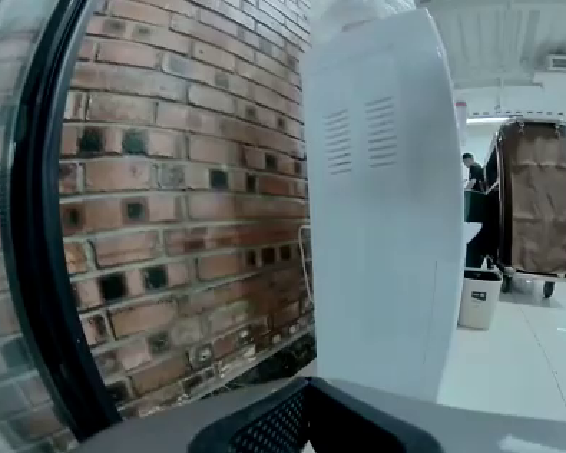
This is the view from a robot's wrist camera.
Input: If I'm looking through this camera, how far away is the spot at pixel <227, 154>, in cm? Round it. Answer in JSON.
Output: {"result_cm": 48}
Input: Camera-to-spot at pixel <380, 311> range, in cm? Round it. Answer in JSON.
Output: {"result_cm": 34}
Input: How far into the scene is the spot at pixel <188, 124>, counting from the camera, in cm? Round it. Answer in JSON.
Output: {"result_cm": 42}
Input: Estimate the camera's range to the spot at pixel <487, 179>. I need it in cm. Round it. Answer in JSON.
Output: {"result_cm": 157}
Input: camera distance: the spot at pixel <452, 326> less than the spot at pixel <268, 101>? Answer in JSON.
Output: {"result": true}
